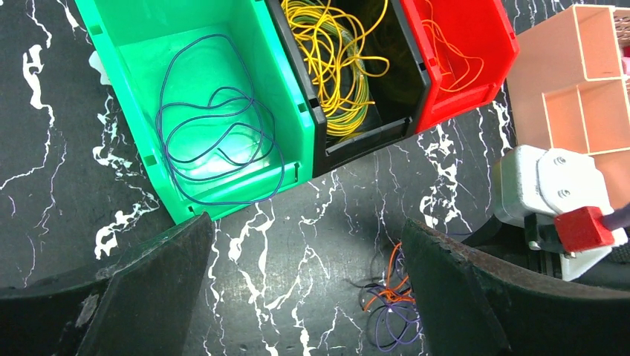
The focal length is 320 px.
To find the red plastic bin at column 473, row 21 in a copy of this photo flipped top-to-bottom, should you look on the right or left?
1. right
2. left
1

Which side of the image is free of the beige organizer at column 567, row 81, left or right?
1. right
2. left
2

